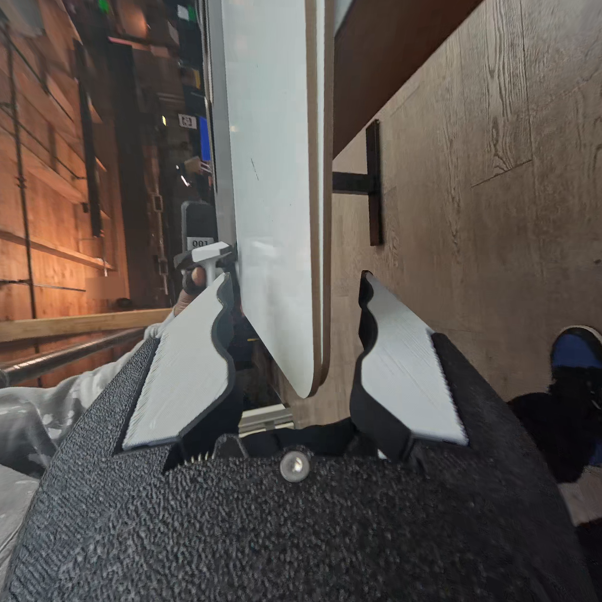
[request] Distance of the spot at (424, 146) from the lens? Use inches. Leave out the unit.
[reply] 38.1
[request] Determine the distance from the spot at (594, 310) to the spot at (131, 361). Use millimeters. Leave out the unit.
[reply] 856
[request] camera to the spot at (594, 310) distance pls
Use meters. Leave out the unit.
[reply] 0.577
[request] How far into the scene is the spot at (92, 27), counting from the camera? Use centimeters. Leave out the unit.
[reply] 443.5
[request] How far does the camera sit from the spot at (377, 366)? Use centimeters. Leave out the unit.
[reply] 7.9
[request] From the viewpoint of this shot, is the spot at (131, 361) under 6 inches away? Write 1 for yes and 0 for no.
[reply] 1
